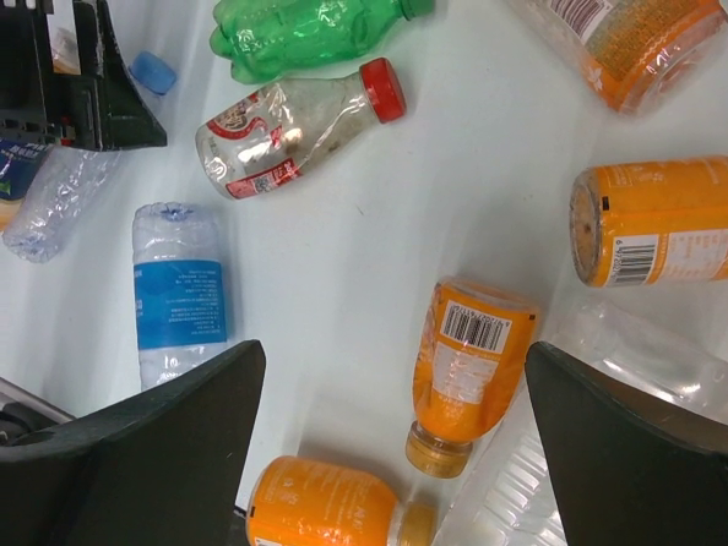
(1) Compare the small orange-filled bottle at (333, 519) and the small orange bottle at (701, 219): which is nearer the fingertips?
Solution: small orange bottle
